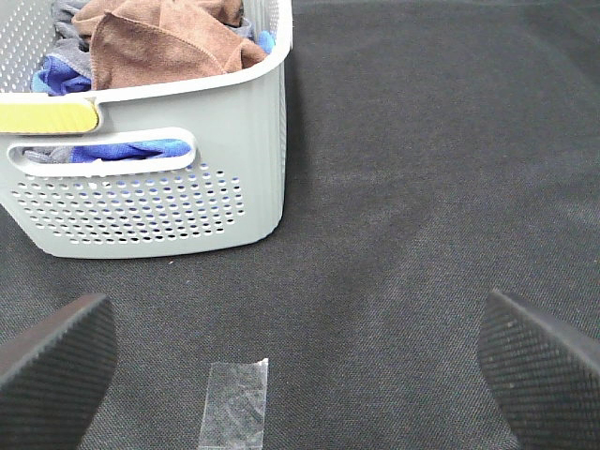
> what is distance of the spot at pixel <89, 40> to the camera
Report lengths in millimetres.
About 512 mm.
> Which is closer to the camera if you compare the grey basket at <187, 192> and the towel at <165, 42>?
The grey basket.
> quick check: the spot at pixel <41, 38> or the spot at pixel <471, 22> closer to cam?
The spot at pixel <41, 38>.
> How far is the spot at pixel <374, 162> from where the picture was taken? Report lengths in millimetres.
About 504 mm.
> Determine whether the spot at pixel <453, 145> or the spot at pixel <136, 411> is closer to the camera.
The spot at pixel <136, 411>.
